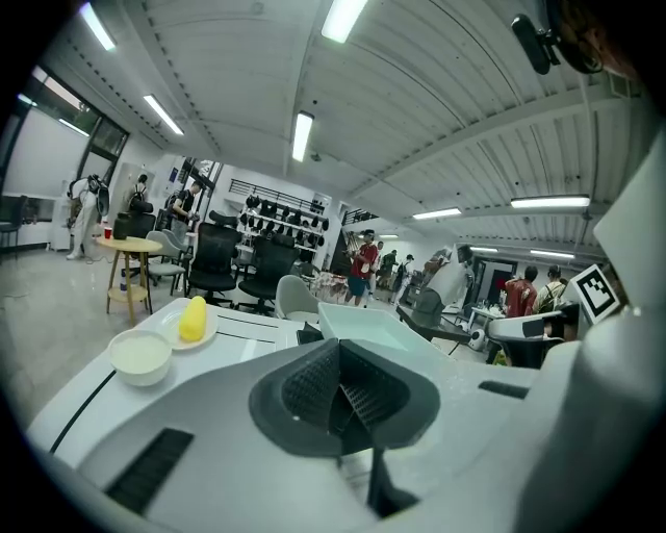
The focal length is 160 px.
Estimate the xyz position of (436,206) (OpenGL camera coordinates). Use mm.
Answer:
(2503, 1424, -3355)

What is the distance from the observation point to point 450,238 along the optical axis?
4.163m

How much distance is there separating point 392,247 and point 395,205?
5.234ft

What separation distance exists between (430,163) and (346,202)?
242.5 cm

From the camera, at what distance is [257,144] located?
244.8 cm

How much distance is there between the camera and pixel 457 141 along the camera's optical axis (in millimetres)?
1264

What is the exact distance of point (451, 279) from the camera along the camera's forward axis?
5.008 feet

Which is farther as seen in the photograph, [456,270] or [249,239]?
[249,239]

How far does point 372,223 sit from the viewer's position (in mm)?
5477

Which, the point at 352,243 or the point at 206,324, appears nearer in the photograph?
the point at 206,324

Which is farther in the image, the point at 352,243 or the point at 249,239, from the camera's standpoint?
the point at 352,243

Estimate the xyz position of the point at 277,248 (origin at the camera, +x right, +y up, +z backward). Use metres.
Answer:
(-0.733, 0.203, -1.920)

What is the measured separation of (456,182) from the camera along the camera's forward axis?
220.0 cm

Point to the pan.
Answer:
(364,327)

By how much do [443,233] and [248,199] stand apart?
533.5 centimetres

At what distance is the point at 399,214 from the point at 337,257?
2532mm

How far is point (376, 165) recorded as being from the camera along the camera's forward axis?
260.9cm

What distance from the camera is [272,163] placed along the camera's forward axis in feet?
10.569
